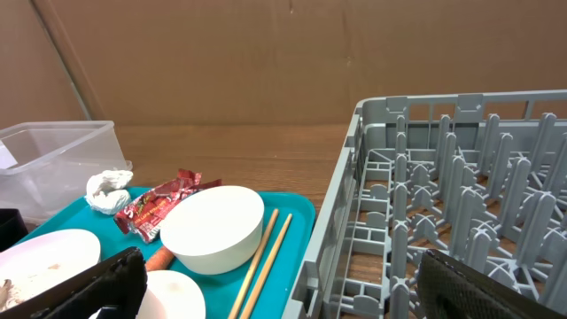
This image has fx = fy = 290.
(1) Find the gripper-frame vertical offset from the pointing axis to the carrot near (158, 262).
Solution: Down 16.7 cm
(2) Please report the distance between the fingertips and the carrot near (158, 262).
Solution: Approx. 27.5 cm
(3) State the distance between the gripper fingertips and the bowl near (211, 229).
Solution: Approx. 24.9 cm
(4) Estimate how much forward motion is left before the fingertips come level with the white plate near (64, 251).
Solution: Approx. 21.8 cm
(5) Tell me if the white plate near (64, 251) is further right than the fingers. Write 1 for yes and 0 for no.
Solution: 0
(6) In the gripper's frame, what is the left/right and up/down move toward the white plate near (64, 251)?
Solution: Left 28.9 cm, down 19.8 cm
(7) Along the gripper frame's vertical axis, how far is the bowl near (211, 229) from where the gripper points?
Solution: Down 13.9 cm
